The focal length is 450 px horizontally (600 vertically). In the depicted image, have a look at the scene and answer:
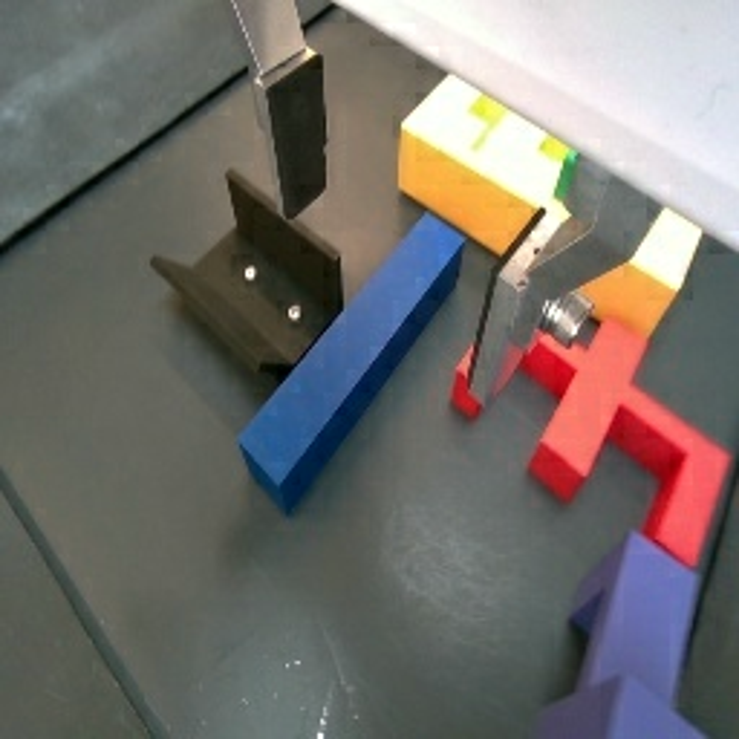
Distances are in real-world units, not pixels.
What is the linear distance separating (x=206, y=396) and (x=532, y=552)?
23.5 cm

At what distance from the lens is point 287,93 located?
139 millimetres

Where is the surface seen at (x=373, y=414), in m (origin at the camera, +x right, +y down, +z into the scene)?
(0.009, 0.024, 0.321)

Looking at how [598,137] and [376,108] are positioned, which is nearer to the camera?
[598,137]

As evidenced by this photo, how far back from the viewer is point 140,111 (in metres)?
0.451

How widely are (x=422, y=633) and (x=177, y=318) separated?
0.254m

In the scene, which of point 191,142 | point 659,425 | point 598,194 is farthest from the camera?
point 191,142

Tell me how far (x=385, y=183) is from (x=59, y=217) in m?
0.304

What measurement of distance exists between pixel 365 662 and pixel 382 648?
0.037ft

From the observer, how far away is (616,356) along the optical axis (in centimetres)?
30.4

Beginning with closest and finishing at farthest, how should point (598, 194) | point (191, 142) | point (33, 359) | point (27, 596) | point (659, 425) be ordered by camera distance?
point (598, 194)
point (27, 596)
point (659, 425)
point (33, 359)
point (191, 142)

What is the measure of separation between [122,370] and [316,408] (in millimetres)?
164

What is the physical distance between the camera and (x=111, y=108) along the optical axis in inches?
17.21

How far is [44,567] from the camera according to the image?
266mm

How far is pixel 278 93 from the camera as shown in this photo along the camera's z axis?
0.449ft

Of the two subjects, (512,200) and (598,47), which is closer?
(598,47)

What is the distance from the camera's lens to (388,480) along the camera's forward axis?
11.77 inches

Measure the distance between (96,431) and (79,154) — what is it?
228 mm

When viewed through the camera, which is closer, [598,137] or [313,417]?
[598,137]

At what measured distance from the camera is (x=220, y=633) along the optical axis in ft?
0.849

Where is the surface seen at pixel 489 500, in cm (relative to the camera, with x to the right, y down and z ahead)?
(8.3, 6.4, 29.2)

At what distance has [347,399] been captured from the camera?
28.8 cm

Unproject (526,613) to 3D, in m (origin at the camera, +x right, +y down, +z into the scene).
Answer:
(0.097, 0.108, 0.262)
